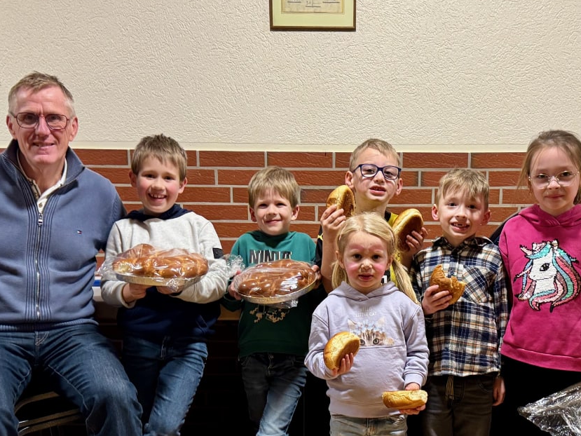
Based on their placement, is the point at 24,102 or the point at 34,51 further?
the point at 34,51

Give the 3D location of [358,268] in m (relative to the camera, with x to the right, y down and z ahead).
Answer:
(0.20, 0.15, 2.02)

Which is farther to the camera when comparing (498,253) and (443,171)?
(443,171)

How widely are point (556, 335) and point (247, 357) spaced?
1.01 metres

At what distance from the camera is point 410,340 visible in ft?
6.73

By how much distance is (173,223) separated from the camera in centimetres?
236

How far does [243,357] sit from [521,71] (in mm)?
1667

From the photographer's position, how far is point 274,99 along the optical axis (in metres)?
3.04

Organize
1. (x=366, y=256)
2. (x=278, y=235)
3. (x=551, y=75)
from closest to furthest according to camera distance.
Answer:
(x=366, y=256)
(x=278, y=235)
(x=551, y=75)

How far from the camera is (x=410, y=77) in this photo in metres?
2.99

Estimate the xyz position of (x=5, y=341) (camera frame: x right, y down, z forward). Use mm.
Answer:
(-843, 369, 2141)

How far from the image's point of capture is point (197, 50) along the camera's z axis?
3052 millimetres

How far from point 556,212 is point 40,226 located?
5.21ft

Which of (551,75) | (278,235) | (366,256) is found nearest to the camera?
(366,256)

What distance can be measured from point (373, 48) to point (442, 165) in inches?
22.2

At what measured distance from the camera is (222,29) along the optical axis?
9.98ft

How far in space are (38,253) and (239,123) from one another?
1.12 m

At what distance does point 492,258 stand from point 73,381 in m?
1.32

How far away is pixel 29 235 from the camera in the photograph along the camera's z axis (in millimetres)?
2232

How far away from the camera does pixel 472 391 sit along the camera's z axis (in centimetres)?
213

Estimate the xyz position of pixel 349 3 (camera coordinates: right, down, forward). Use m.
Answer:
(0.25, -0.87, 2.99)

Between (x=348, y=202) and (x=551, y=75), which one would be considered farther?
(x=551, y=75)

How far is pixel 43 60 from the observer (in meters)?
3.09
